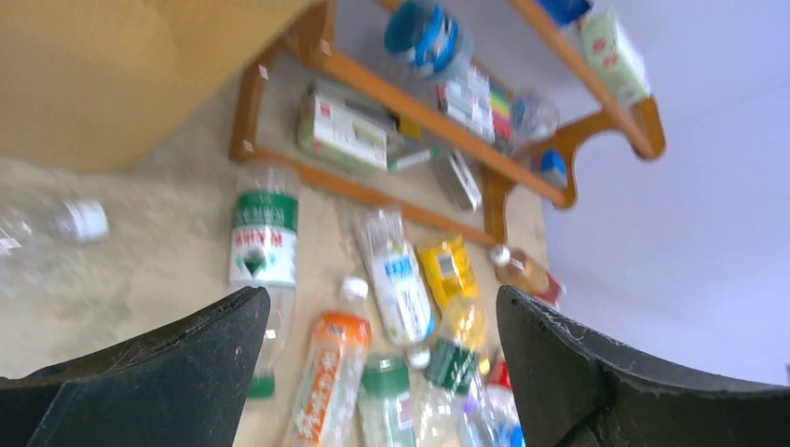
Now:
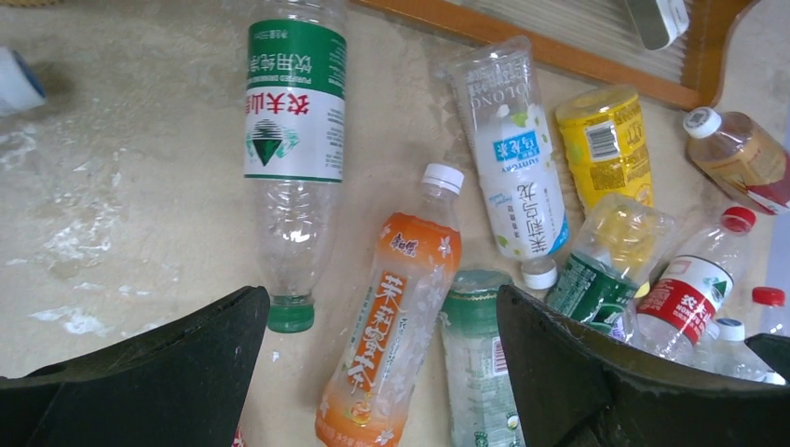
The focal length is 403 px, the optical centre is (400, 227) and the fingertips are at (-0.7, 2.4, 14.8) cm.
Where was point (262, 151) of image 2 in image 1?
[250, 267]
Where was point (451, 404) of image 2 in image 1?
out of view
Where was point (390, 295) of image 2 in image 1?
[329, 365]
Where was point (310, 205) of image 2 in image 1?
[279, 303]
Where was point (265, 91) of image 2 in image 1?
[254, 230]
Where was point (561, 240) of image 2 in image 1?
[430, 330]
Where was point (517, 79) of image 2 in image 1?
[395, 227]
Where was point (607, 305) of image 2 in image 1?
[465, 373]
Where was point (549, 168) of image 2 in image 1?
[418, 281]
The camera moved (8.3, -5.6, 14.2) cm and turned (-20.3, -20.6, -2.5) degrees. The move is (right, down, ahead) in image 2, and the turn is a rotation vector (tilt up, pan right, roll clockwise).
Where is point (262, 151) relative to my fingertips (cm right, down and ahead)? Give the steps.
Same point in image 1: (250, 267)
Lens distortion: small
With the camera's turn undone = (250, 267) rotated by (20.3, 20.6, 2.5) degrees = (402, 119)
Disparity in x = 402 - 262 = 140 px
Pixels from centre = 402 - 400 = 2 px
Depth = (focal length * move right - pixels from centre * move ahead) / disparity = (403 * 8.3 - 2 * 14.2) / 140 = (3344.9 - 28.4) / 140 = 3316.5 / 140 = 23.7 cm
Right of the camera = (x - centre x) * depth / focal length = (262 - 400) * 23.7 / 403 = -8.1 cm
Down from the camera = (y - centre y) * depth / focal length = (151 - 227) * 23.7 / 403 = -4.5 cm
Offset = (right, down, depth) - fingertips = (-8.1, -4.5, 23.7) - (-0.7, 2.4, 14.8) = (-7.4, -6.9, 8.9) cm
Is that point where the fingertips would close? no
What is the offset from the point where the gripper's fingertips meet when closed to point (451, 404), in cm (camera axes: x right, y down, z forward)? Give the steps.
Same point in image 1: out of view, so can't triangulate
Depth: about 34.1 cm
Right of the camera = (x - centre x) * depth / focal length = (451 - 400) * 34.1 / 403 = 4.3 cm
Down from the camera = (y - centre y) * depth / focal length = (404 - 227) * 34.1 / 403 = 15.0 cm
Offset = (right, down, depth) - fingertips = (4.3, 15.0, 34.1) - (-0.7, 2.4, 14.8) = (5.0, 12.6, 19.3) cm
Is that point where the fingertips would close? no
